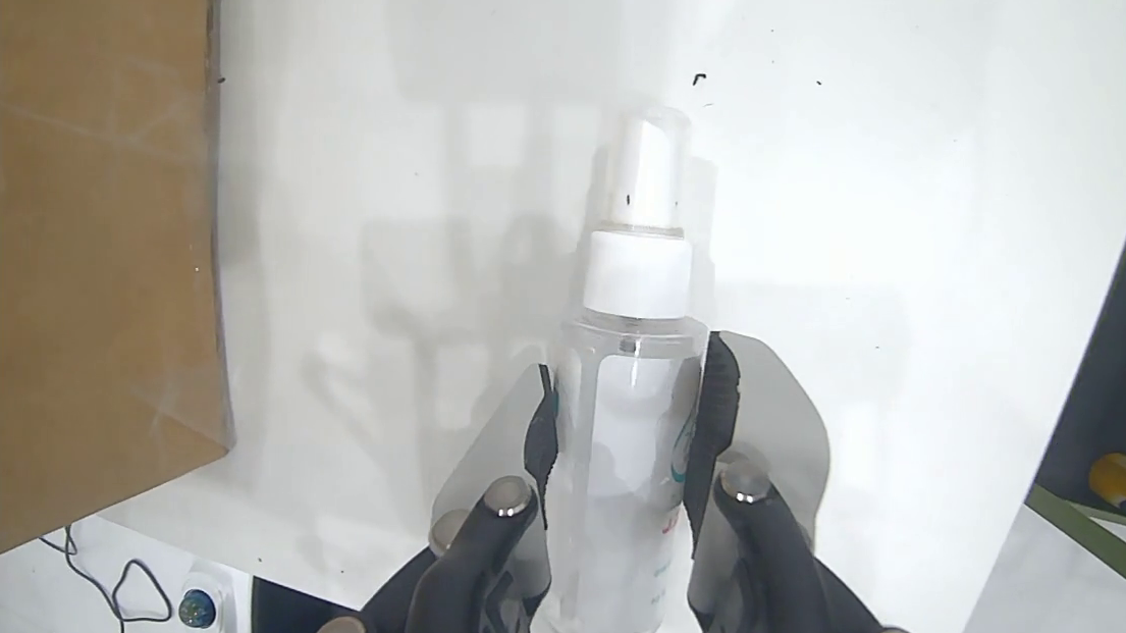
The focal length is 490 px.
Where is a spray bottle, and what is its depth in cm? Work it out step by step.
Pixel: (630, 356)
Opposite edges: (555, 367), (697, 389)
Span in the image = √((697 - 555)² + (389 - 367)²) = 144 px
Real span ≈ 3.3 cm
Depth = focal length × real span / span in the image = 490 × 3.3 / 144 = 11.2 cm
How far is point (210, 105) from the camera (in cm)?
16.2
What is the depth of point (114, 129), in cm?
13.7
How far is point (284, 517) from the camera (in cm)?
19.4
